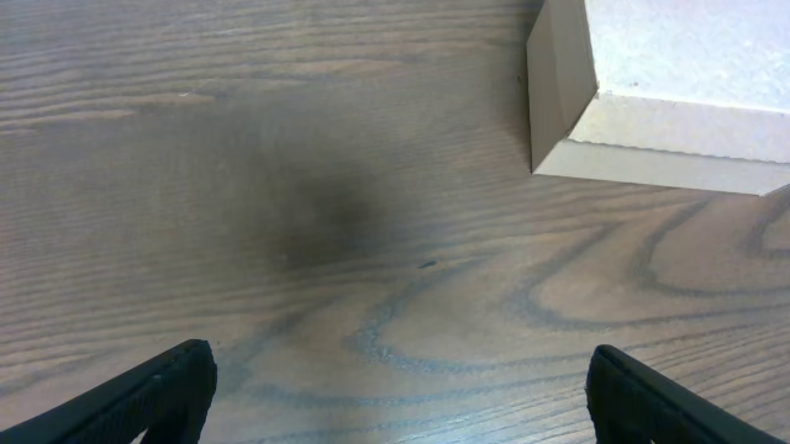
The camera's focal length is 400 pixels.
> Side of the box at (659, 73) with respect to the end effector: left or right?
Right, I think.
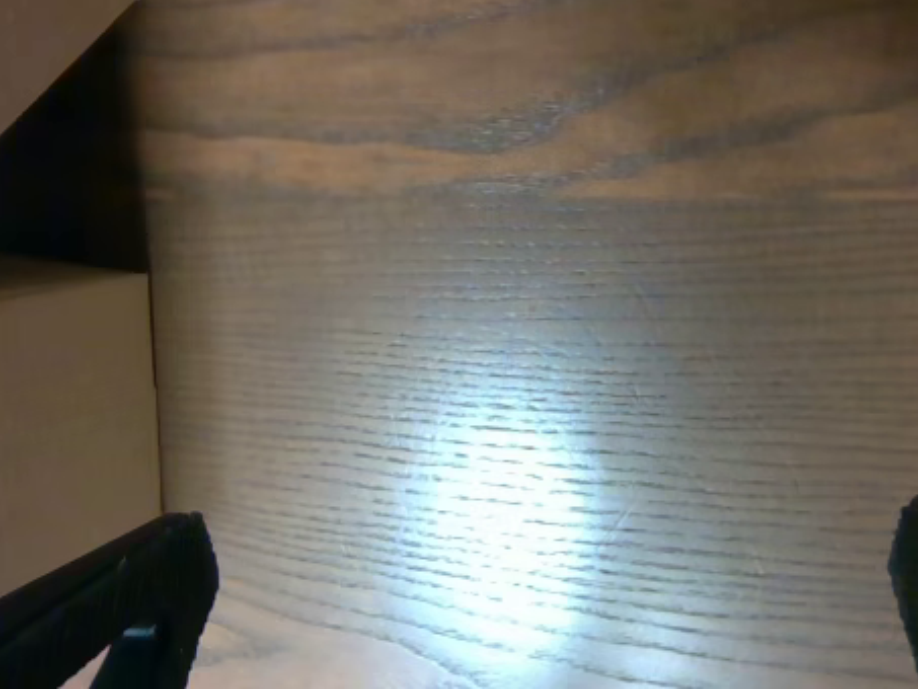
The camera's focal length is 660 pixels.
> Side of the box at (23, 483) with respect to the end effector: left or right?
Left, I think.
